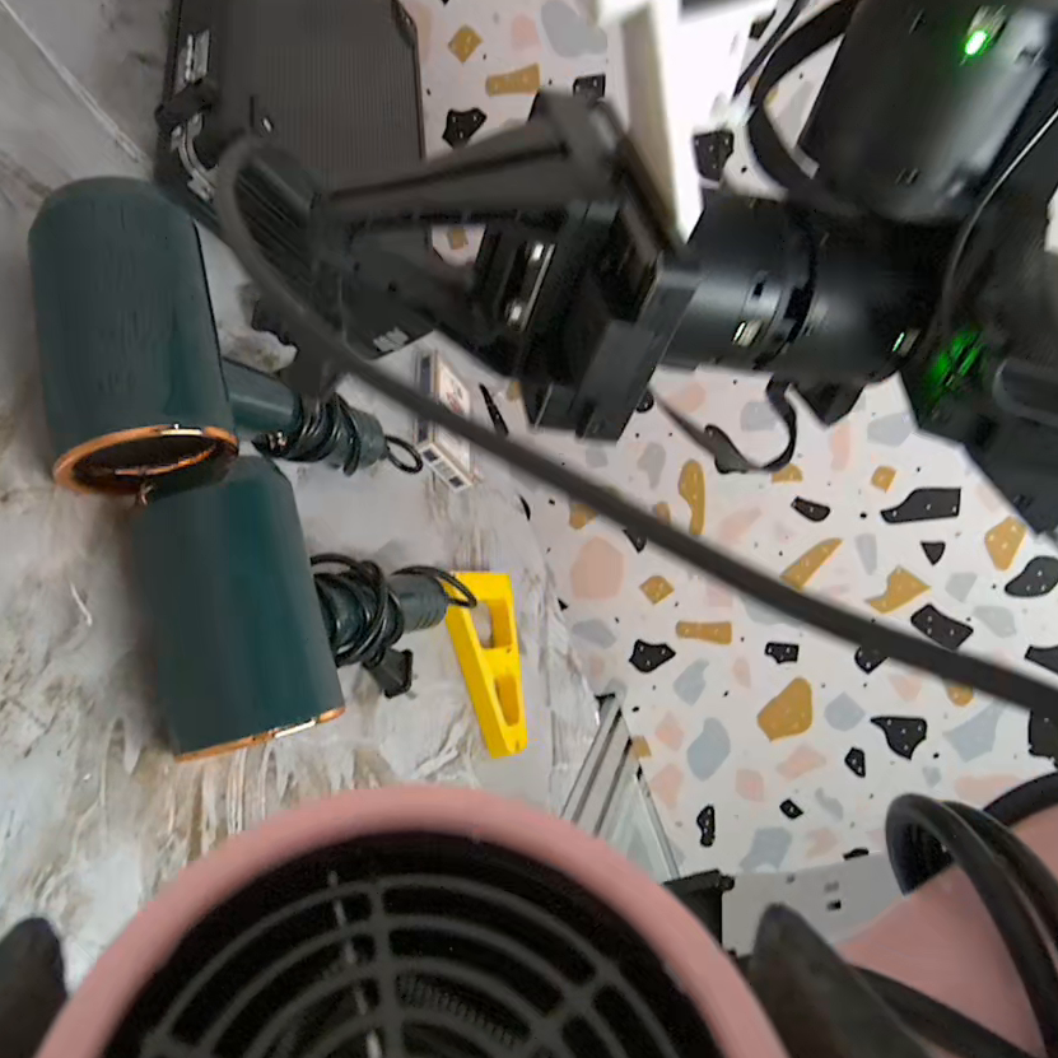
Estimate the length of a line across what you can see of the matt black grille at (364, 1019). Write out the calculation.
Actual size ~ 4.9 cm
Edge pixels: (124, 1020), (697, 1019)
Size in the image = sqrt((697 - 124)**2 + (1020 - 1019)**2) = 573 px
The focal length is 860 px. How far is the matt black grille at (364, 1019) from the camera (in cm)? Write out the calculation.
Distance = focal length * actual size / size in the image = 860 * 4.9 / 573 = 7.4 cm
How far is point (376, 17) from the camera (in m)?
0.628
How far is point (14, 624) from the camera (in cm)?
32.9
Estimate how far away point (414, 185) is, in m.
0.256
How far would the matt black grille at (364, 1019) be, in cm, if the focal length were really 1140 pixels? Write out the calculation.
Distance = focal length * actual size / size in the image = 1140 * 4.9 / 573 = 9.7 cm
